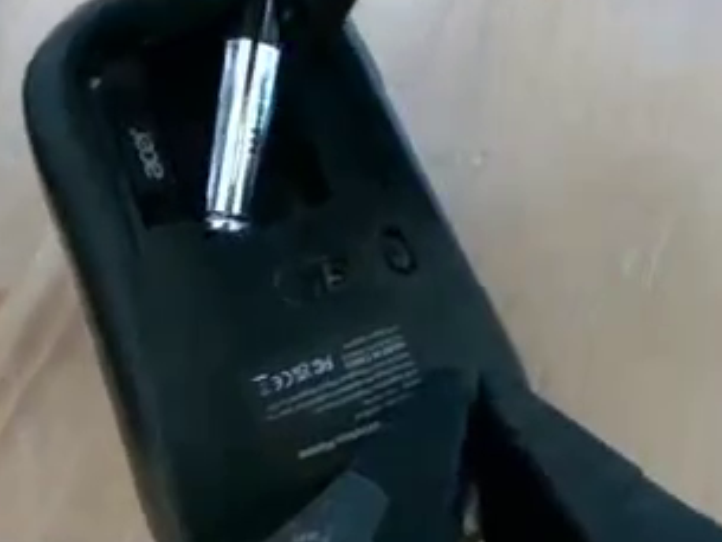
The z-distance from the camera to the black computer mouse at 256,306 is eleven centimetres.
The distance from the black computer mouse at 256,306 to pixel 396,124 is four centimetres.
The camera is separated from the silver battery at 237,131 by twelve centimetres.
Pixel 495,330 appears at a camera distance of eleven centimetres.
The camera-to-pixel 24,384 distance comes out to fourteen centimetres.
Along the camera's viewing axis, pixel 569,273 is fourteen centimetres out.
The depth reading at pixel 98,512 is thirteen centimetres.
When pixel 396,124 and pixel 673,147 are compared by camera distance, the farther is pixel 673,147.
